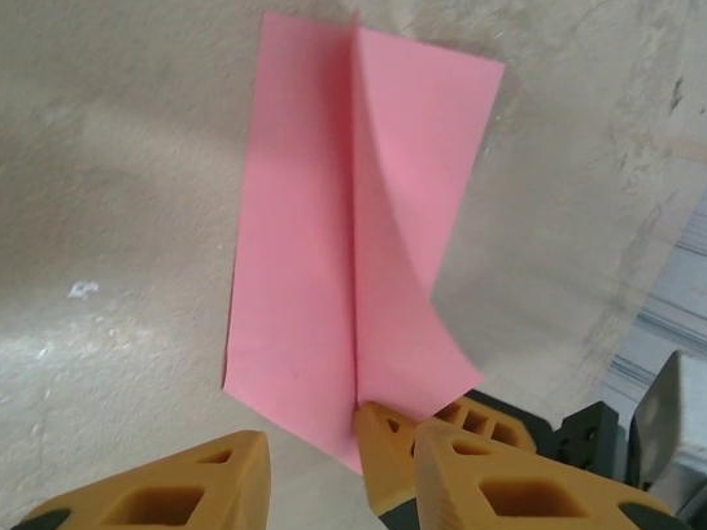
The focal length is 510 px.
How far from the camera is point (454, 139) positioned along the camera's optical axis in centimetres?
17.8

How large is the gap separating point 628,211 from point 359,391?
0.304 meters

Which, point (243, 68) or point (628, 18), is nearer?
point (243, 68)

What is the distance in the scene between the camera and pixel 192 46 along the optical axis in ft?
0.320

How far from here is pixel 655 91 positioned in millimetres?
319

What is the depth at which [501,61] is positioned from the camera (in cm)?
17.9

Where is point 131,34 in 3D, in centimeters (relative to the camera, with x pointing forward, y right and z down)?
(8.8, -4.0, -4.1)

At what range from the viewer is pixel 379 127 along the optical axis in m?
0.147

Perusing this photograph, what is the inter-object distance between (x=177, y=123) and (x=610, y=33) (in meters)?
0.218

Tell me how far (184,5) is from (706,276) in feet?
2.369

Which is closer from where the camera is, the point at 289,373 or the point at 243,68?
the point at 243,68

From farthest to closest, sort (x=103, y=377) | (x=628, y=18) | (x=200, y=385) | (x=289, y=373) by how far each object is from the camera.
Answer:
(x=628, y=18) > (x=289, y=373) > (x=200, y=385) > (x=103, y=377)

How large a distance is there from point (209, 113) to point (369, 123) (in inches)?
1.96

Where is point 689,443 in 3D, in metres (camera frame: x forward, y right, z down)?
(0.132, 0.086, 0.046)

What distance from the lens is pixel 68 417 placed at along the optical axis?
11.2cm

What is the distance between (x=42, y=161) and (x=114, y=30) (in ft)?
0.086

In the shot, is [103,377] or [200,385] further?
[200,385]

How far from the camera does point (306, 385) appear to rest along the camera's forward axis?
175mm

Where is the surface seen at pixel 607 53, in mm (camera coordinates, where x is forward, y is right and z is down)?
(242, 120, -100)

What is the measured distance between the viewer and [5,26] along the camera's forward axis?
75mm

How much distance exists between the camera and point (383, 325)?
0.176 meters

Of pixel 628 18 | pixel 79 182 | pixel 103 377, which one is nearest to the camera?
pixel 79 182

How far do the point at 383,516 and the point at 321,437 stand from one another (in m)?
0.037
